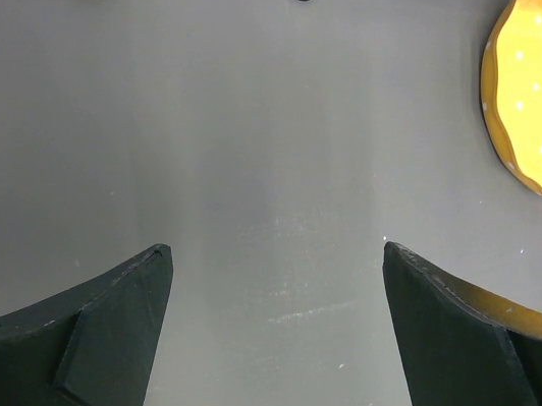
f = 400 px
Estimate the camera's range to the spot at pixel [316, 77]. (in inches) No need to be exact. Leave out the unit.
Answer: 10
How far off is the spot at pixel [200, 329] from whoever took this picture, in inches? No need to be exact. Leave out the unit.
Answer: 9
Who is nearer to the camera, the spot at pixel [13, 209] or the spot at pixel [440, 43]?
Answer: spot at pixel [13, 209]
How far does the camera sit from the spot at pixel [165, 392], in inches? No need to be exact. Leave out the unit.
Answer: 9
